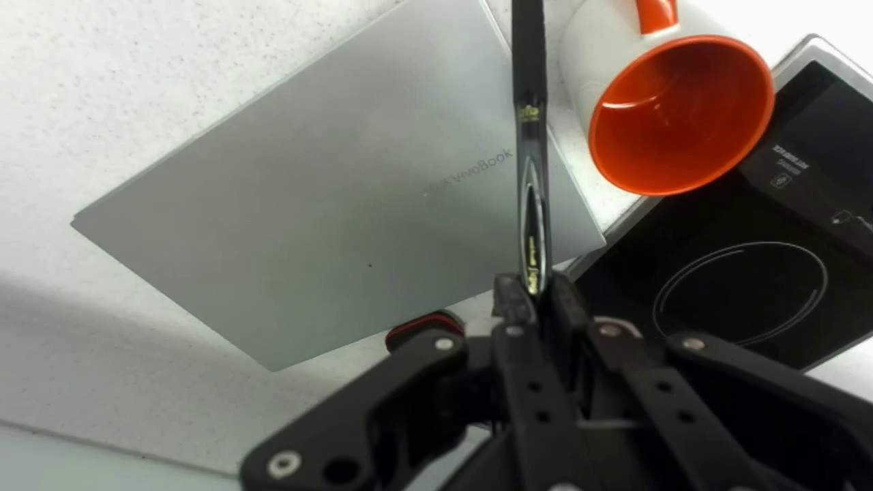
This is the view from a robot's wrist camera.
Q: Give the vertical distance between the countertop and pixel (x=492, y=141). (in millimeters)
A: Its height is 16 millimetres.
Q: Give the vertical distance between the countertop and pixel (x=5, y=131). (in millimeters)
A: Its height is 0 millimetres.
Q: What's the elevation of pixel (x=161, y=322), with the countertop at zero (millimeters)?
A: Its height is 0 millimetres.
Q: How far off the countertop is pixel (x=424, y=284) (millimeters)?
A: It's 17 millimetres up.
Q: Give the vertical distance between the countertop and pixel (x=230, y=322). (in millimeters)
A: It's 16 millimetres up.
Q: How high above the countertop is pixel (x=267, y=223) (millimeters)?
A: Its height is 16 millimetres.
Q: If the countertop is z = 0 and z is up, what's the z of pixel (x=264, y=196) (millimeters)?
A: It's 16 millimetres up.
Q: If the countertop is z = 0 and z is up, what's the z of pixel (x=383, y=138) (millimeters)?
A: Its height is 16 millimetres.
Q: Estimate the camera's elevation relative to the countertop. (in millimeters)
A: It's 316 millimetres up.
